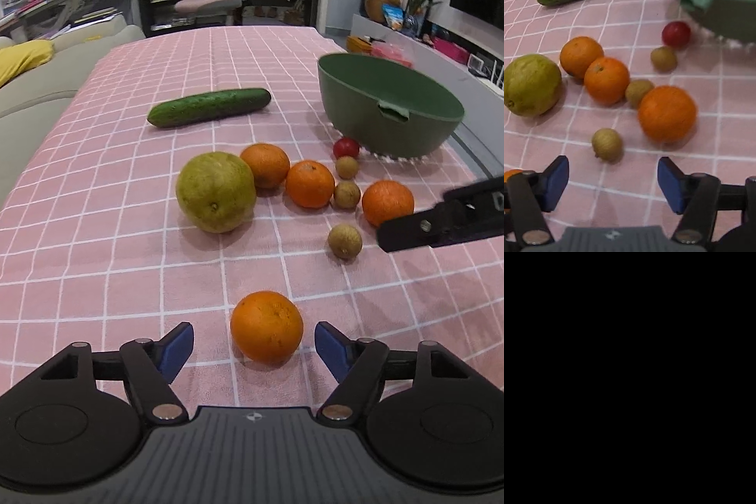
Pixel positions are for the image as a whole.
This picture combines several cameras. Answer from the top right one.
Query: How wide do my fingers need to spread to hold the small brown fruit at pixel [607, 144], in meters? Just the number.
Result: 0.027
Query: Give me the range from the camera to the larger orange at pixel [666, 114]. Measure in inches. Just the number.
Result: 7.4
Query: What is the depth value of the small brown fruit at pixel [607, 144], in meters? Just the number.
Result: 0.212
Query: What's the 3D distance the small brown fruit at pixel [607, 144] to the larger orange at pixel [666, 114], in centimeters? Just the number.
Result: 5.7
